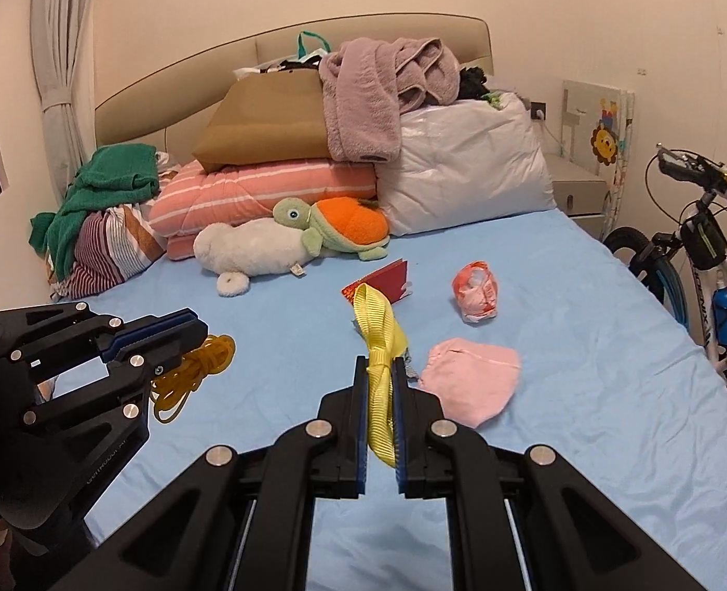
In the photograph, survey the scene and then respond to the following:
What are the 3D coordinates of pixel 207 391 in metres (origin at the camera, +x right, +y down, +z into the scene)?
(-0.243, 0.148, 0.439)

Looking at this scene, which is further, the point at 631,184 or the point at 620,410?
the point at 631,184

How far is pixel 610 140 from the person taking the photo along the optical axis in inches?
35.82

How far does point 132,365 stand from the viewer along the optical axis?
11.3 cm

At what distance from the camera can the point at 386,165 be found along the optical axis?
0.674m

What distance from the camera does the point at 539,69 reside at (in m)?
1.008

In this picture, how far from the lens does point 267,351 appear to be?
496 mm

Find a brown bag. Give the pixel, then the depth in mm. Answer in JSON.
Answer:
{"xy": [265, 125], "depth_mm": 656}

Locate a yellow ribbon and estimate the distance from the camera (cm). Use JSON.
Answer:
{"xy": [379, 338], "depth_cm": 10.9}

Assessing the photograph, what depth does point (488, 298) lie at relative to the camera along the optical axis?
1.556 ft

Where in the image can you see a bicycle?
(711, 275)

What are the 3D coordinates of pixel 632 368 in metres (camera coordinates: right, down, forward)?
(0.411, 0.116, 0.352)

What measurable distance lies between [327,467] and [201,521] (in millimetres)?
32

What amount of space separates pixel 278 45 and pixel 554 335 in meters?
1.208

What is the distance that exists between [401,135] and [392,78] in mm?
149

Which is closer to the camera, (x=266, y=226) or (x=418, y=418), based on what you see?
(x=418, y=418)

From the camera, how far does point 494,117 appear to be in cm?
62.3

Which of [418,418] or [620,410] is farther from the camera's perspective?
[620,410]

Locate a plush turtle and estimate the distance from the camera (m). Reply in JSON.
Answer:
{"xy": [337, 226], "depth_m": 0.645}

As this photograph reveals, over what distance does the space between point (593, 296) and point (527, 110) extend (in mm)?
545

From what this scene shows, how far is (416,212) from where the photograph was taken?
2.251 feet
